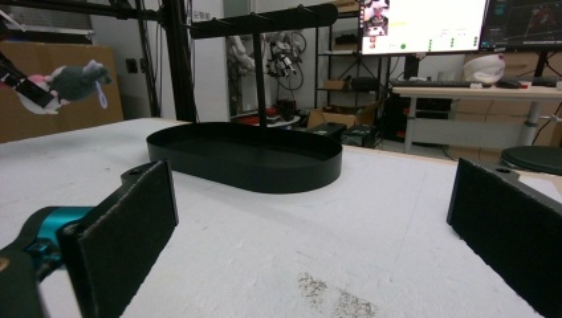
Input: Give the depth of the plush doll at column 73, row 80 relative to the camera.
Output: About 44.8 cm.
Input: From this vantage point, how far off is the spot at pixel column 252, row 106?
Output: 327.7 cm from the camera.
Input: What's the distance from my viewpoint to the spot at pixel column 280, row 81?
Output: 360.5 cm from the camera.
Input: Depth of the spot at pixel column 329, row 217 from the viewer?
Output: Looks like 25.8 cm.
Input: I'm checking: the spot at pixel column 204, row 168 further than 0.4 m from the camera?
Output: nope
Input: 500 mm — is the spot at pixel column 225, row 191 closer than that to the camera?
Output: yep
